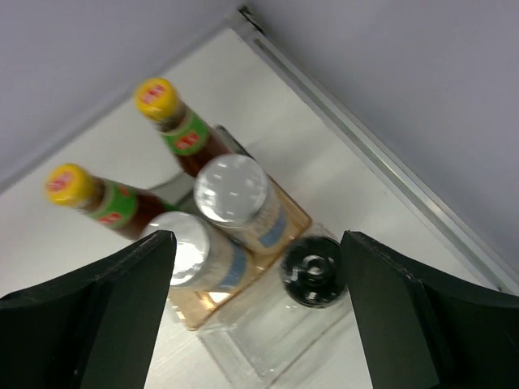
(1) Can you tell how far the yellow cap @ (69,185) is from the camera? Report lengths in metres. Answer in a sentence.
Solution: Relative to the camera, the yellow cap @ (69,185) sits at a depth of 0.228 m.
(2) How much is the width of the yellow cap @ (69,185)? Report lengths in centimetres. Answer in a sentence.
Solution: The estimated width of the yellow cap @ (69,185) is 3.1 cm.
